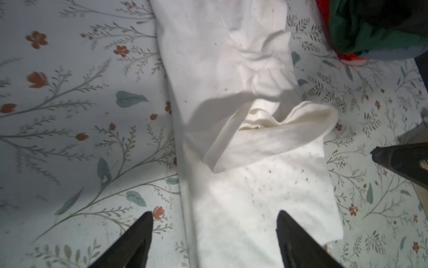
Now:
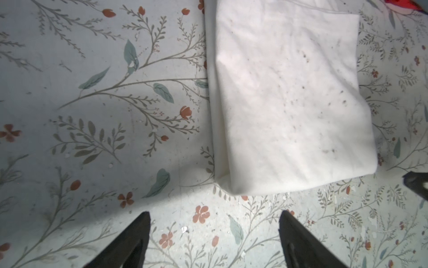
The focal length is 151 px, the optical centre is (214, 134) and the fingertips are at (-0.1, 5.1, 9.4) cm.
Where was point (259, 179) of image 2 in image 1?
out of view
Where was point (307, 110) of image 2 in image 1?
[274, 193]
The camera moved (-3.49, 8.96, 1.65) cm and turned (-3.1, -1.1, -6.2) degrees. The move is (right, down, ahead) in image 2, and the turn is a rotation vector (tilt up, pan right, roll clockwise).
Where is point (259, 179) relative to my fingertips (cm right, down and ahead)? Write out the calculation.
In image 1: out of view, so can't triangulate
Depth: about 12.8 cm
Right of the camera: about 3.8 cm
Down from the camera: about 3.6 cm
Offset = (right, down, depth) - fingertips = (3.8, 3.6, 12.8) - (-0.1, 5.1, 9.4) = (3.9, -1.5, 3.4) cm
Would closing now pinch that exact spot? no
